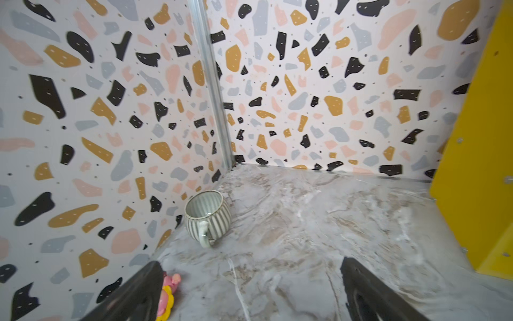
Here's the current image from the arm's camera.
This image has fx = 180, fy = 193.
Question: Along the tool's pointing axis, how far past the tip is the striped grey mug? I need it in centimeters. No need to be exact. Spell it out.
Answer: Twenty-one centimetres

Question: Which direction along each gripper axis, and how far, to get the fingertips on the small toy? I need it in centimeters. No need to be exact. Spell it out.
Answer: Left: thirteen centimetres; down: twenty centimetres; forward: thirteen centimetres

Question: Do we move right or left to line up with the striped grey mug?
Answer: Left

